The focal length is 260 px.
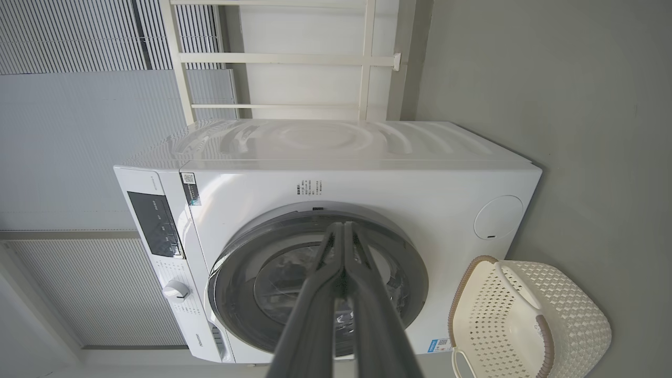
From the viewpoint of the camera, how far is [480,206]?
1.467 feet

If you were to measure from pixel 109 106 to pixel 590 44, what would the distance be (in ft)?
4.948

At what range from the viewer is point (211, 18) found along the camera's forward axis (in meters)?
0.938

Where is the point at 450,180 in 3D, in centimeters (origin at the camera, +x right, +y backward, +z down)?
(19.1, -42.1, -0.9)

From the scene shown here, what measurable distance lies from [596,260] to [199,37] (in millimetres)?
1259

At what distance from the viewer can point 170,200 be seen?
0.423 metres

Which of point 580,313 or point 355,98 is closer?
point 580,313

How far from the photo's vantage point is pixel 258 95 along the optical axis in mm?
1050

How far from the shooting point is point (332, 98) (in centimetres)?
107.3

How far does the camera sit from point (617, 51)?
315mm

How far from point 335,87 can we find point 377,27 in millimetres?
277

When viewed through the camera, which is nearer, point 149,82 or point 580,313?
point 580,313

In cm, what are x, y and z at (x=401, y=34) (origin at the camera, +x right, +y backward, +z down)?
(25.8, -97.7, -57.6)

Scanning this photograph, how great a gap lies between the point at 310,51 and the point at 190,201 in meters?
0.816

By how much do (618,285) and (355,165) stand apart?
39.7 centimetres

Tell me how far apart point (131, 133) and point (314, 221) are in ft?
3.796

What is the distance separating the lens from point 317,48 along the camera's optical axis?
3.293ft

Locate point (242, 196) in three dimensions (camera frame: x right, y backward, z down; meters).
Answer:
(-0.149, -0.421, 0.017)

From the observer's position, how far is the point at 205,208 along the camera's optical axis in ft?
1.408

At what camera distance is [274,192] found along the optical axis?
41.9cm

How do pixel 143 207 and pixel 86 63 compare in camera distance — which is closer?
pixel 143 207
